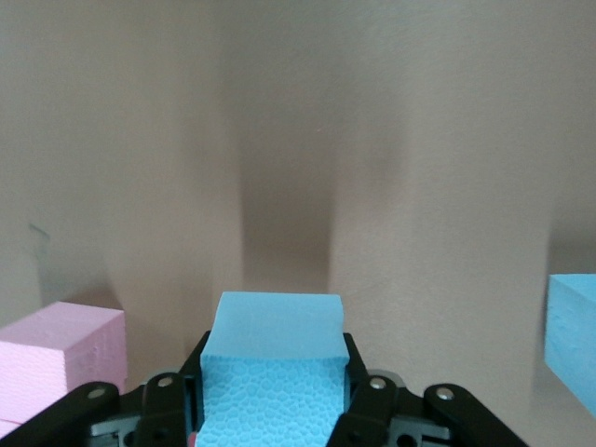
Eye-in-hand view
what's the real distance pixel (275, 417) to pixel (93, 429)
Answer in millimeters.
57 mm.
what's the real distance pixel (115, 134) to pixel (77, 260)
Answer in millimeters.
105 mm.
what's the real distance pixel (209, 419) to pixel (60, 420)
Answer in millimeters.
48 mm.
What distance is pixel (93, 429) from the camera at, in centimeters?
10.1 cm.
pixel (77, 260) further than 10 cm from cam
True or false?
True.
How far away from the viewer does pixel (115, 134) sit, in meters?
0.256 m.
